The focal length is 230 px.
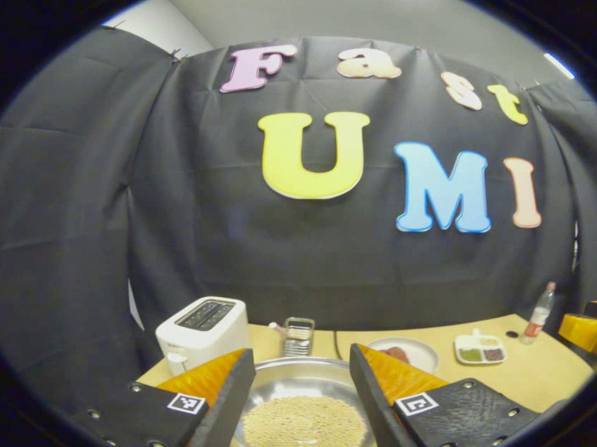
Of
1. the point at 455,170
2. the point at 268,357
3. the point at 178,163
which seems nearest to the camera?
the point at 268,357

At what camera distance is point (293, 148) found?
68.9 cm

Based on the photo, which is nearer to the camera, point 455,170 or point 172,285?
point 455,170

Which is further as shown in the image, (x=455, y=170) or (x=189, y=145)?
(x=189, y=145)

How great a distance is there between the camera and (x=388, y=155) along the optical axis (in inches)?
26.01

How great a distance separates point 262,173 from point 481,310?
3.326 feet

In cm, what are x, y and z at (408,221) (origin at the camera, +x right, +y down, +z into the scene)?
(34.4, -1.2, 65.8)

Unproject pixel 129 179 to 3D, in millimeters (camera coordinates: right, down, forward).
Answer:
(-668, -214, 709)

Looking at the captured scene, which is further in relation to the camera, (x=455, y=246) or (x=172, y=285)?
(x=172, y=285)

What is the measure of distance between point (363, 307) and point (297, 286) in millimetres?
235

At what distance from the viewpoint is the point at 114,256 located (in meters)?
0.612

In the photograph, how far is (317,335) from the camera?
2.082 ft

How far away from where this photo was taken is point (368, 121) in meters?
0.673

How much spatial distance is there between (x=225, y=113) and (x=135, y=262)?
0.734 meters

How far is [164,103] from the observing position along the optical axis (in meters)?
0.720

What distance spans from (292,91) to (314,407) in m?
1.025

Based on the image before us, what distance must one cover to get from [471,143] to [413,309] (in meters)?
0.743

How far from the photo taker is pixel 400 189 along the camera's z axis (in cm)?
65.6

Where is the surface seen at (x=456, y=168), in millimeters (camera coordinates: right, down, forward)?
(544, -229, 633)

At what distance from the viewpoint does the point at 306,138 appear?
695mm

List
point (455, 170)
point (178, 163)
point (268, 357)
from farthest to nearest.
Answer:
point (178, 163) → point (455, 170) → point (268, 357)

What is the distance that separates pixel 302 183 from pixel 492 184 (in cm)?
72.6

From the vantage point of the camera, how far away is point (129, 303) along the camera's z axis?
0.636 metres
